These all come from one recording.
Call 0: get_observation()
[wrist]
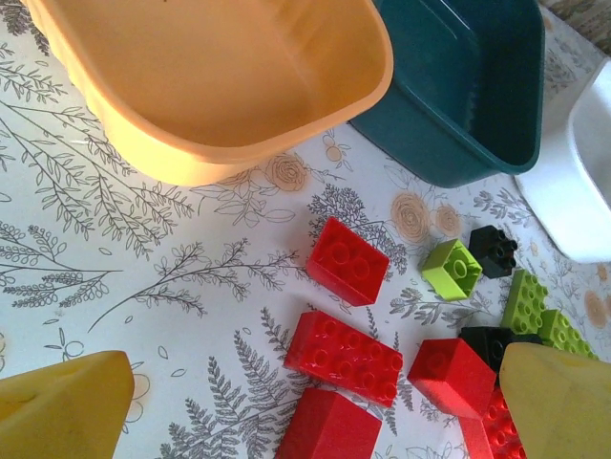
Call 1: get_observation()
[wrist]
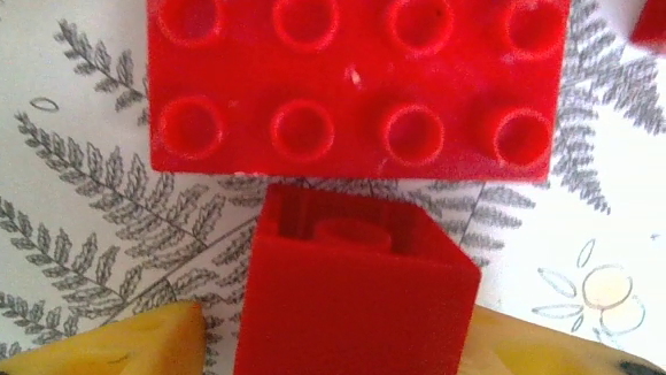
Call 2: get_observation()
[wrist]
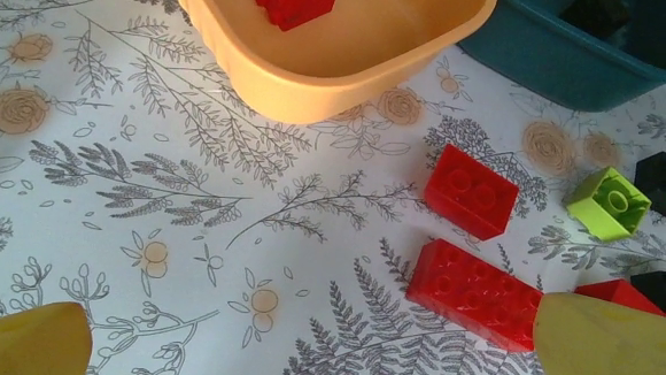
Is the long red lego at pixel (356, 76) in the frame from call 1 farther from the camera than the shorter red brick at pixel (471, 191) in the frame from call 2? no
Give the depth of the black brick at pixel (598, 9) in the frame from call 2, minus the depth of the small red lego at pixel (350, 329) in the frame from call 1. 9.9 inches
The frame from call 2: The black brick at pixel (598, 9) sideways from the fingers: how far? 8.1 inches right
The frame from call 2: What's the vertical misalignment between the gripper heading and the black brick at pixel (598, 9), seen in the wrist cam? 1.1 inches up
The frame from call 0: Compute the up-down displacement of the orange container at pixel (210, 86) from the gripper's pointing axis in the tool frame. 2.1 inches up
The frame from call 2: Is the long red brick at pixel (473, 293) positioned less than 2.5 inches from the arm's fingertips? no
